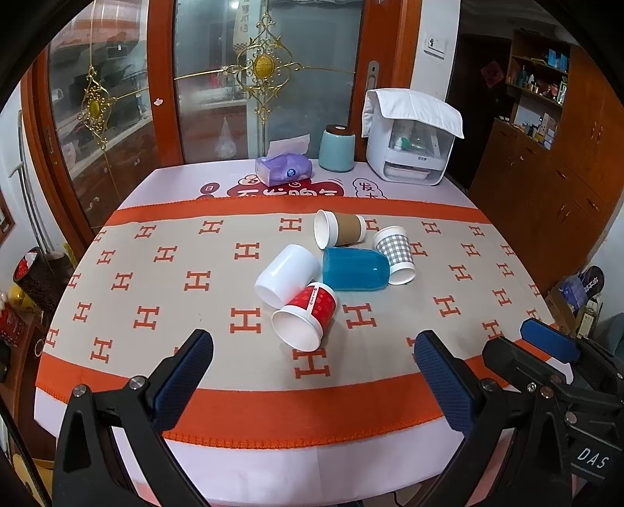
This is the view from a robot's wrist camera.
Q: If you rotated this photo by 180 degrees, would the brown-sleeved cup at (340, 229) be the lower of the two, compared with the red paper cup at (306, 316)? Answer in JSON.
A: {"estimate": "yes"}
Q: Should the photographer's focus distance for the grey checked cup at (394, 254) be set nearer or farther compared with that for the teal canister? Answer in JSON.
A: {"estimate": "nearer"}
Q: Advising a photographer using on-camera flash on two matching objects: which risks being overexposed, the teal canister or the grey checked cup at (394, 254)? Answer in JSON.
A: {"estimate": "the grey checked cup"}
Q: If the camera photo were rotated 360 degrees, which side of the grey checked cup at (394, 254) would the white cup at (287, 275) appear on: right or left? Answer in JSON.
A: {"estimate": "left"}
